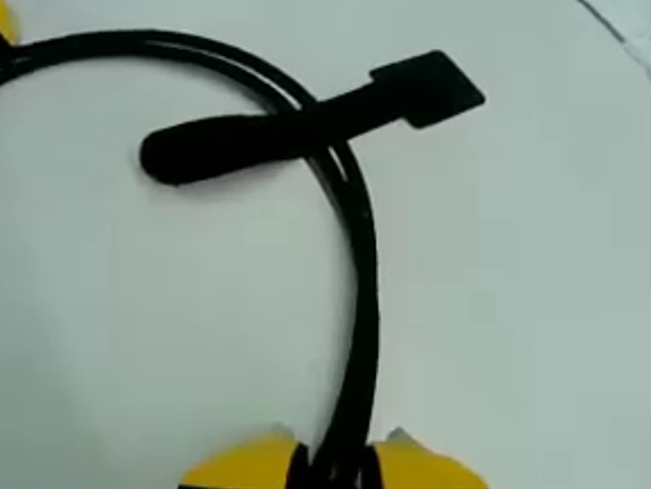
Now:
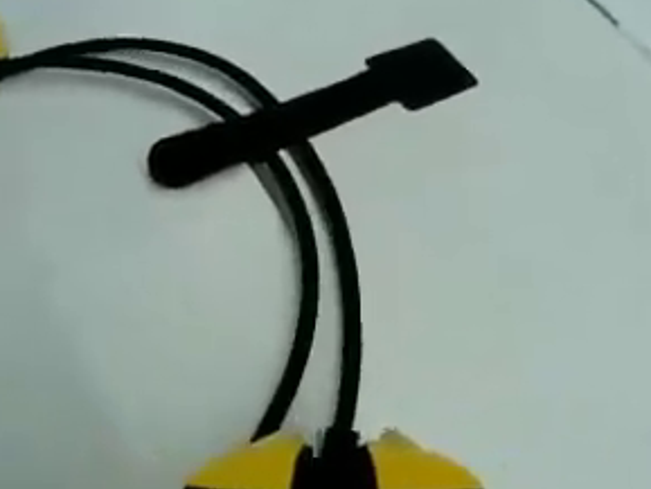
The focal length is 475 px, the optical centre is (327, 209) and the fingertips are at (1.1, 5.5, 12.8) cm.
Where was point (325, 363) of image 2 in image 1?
[324, 369]
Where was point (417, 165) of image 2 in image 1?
[425, 179]
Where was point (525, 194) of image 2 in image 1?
[530, 217]
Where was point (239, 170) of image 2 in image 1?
[241, 181]
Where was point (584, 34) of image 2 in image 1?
[590, 50]
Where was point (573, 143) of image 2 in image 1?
[577, 164]
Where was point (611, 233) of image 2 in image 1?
[612, 256]
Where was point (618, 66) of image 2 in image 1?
[622, 84]
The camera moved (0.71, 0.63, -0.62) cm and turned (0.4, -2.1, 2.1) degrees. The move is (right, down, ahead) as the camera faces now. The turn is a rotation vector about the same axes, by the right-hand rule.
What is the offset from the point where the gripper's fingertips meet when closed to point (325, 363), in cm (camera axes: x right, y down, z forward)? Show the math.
Same point in image 1: (324, 369)
Lens distortion: too large to triangulate
Depth ≈ 13.6 cm
Right of the camera ≈ -0.1 cm
Down from the camera ≈ 4.6 cm
From the fingertips = (right, down, depth) - fingertips = (-0.1, 4.6, 13.6) - (1.1, 5.5, 12.8) = (-1.2, -0.9, 0.8) cm
Between the fingers? maybe
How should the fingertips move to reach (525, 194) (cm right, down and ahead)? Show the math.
Same point in image 1: (530, 217)
Lens distortion: significant, but it mostly cancels in the depth
Without the rotation = (530, 217) rotated by (-0.4, 2.1, -2.1) degrees = (551, 213)
Disparity in x = 551 - 525 = 26 px
Pixels from centre = 551 - 327 = 224 px
Depth = (focal length · move right - pixels from centre · move ahead) / disparity = (475 · 0.71 - 224 · (-0.62)) / 26 = (337.25 - (-138.88)) / 26 = 476.13 / 26 = 18.3 cm
Right of the camera ≈ 8.2 cm
Down from the camera ≈ -0.6 cm
From the fingertips = (right, down, depth) - fingertips = (8.2, -0.6, 18.3) - (1.1, 5.5, 12.8) = (7.1, -6.1, 5.5) cm
Between the fingers? no
